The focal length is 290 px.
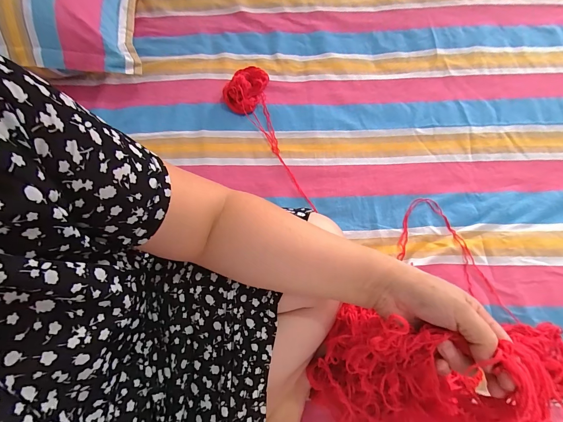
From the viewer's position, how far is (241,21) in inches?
26.86

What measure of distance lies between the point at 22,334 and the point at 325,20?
772 millimetres

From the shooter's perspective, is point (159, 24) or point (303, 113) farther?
point (159, 24)

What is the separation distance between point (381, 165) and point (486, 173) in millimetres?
195

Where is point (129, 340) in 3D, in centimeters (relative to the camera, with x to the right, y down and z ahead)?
(-14.8, 12.6, 28.1)

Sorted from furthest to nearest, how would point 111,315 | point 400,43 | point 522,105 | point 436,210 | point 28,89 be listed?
point 400,43
point 522,105
point 436,210
point 111,315
point 28,89

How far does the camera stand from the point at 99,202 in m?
0.224

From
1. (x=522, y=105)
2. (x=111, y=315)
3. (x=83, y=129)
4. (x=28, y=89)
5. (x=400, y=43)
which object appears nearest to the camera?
(x=28, y=89)

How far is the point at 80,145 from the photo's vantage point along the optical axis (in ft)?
0.671

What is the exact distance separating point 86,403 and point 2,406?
9.0 cm

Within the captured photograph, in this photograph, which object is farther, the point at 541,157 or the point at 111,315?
the point at 541,157

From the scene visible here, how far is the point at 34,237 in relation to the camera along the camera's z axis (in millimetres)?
185

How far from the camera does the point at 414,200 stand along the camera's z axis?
527 mm

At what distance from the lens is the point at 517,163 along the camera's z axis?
54.9 centimetres

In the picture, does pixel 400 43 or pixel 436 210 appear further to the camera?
pixel 400 43

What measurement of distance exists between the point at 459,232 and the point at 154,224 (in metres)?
0.496

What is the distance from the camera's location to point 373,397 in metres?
0.323

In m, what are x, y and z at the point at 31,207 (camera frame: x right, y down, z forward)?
(-0.149, -0.002, 0.172)

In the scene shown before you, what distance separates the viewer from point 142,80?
63.2 centimetres

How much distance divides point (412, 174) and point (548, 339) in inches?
12.73

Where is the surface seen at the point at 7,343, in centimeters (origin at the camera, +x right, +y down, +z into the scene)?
(-18.0, 8.7, 18.9)

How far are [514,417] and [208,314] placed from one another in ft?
0.958

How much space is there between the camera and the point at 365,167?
0.559 m
